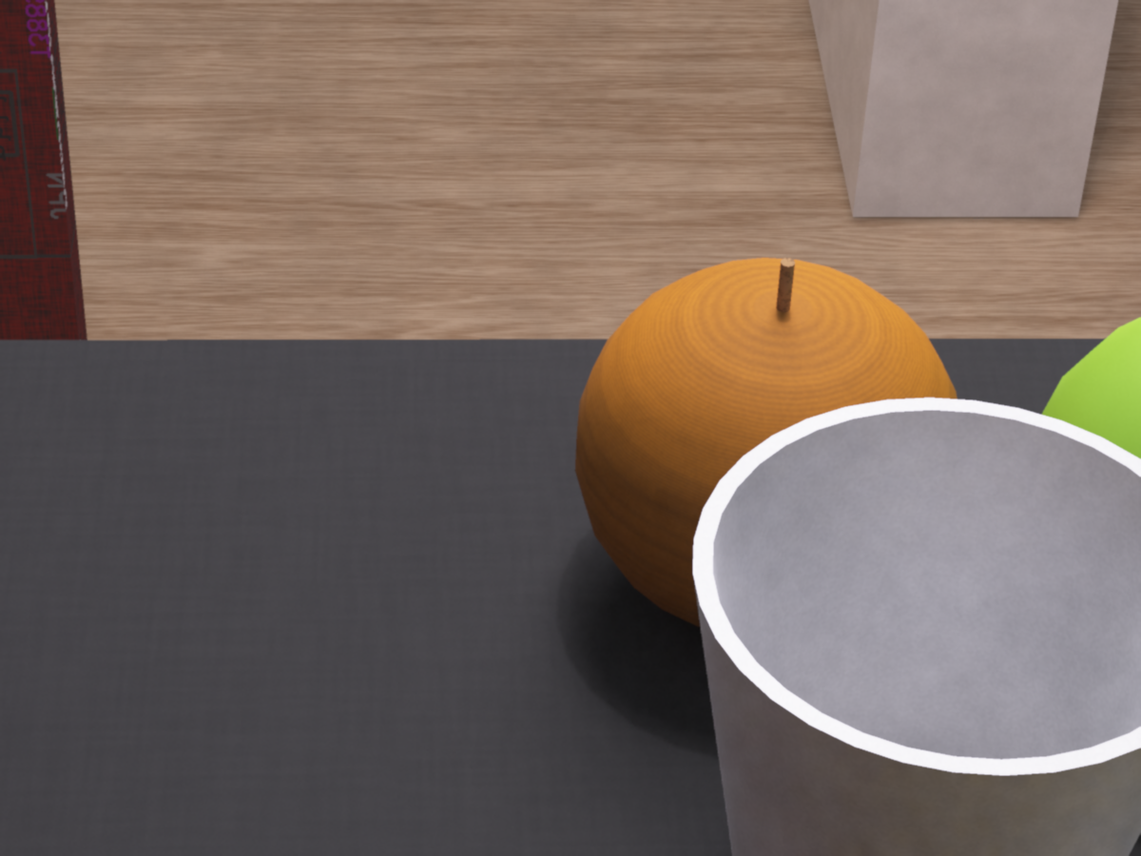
Give me the depth of the point at (620,451). Answer: 505 mm
What depth would a depth sensor at the camera report for the point at (860,119)? Answer: 1942 mm
Which of the point at (991,408) and the point at (769,243) is at the greater distance from the camera? Answer: the point at (769,243)
How far is the point at (570,104) to the point at (1130,640)? Answer: 1638 mm
Is the distance from the camera to the point at (1130,640) greater than the distance to the point at (570,104)? (yes/no) Answer: no
Give the depth of the point at (567,375) relative to the camera. Answer: 594 mm
